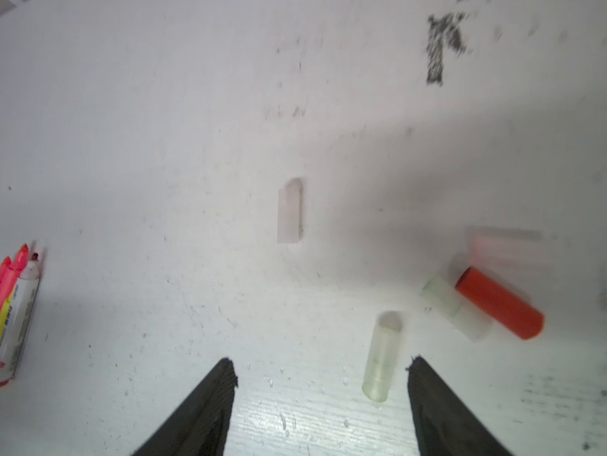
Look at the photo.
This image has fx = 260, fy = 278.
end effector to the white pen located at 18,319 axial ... 137 mm
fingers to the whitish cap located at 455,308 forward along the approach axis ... 49 mm
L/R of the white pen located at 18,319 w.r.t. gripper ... left
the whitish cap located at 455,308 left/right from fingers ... right: 78 mm
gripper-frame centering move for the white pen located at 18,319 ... left: 314 mm, down: 115 mm
